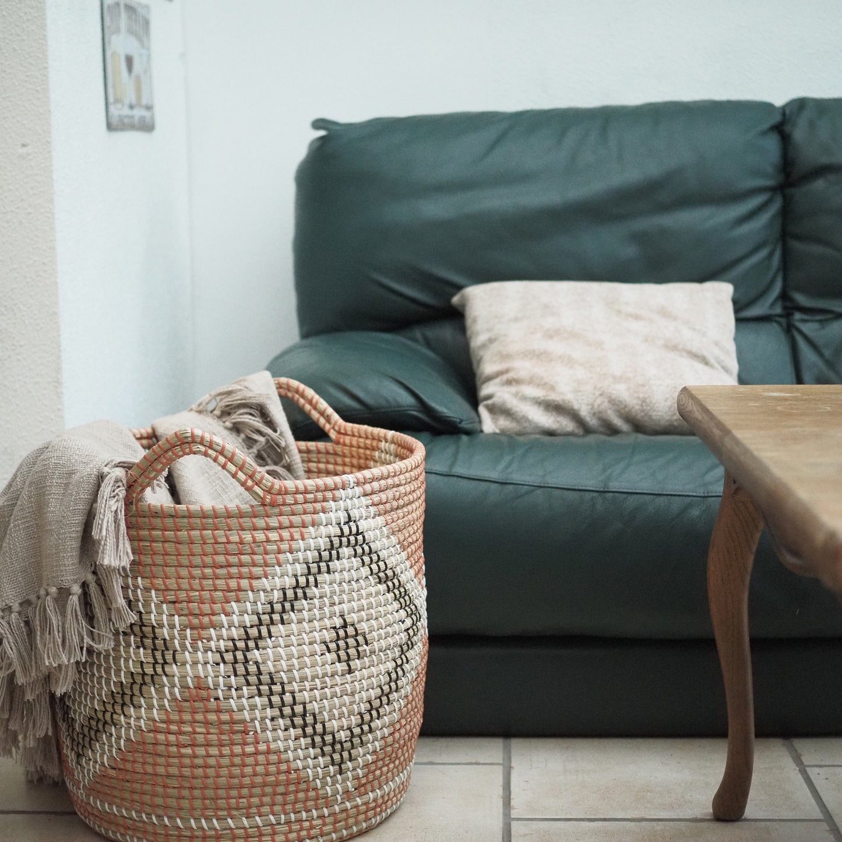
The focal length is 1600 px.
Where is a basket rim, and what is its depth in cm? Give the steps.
Position in the image: (300, 486)
Endpoints: (126, 512), (423, 451)
Span in the image = √((423 − 126)² + (512 − 451)²) = 303 px
Real span ≈ 32.1 cm
Depth = focal length × real span ÷ span in the image = 1600 × 32.1 ÷ 303 = 169.5 cm
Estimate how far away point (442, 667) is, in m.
1.994
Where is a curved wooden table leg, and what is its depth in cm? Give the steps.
Position in the image: (735, 637)
Endpoints: (728, 476), (735, 819)
Span in the image = √((735 − 728)² + (819 − 476)²) = 343 px
Real span ≈ 37.7 cm
Depth = focal length × real span ÷ span in the image = 1600 × 37.7 ÷ 343 = 175.9 cm
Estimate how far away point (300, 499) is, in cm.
167.2
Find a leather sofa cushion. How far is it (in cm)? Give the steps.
Position in the image: (536, 206)
Endpoints: (297, 226), (779, 186)
Span in the image = √((779 − 297)² + (226 − 186)²) = 484 px
Real span ≈ 73.7 cm
Depth = focal length × real span ÷ span in the image = 1600 × 73.7 ÷ 484 = 243.6 cm
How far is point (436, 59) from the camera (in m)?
2.702
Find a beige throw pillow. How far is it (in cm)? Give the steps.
Position in the image: (594, 353)
Endpoints: (472, 359), (732, 346)
Span in the image = √((732 − 472)² + (359 − 346)²) = 260 px
Real span ≈ 36.9 cm
Depth = focal length × real span ÷ span in the image = 1600 × 36.9 ÷ 260 = 227.1 cm
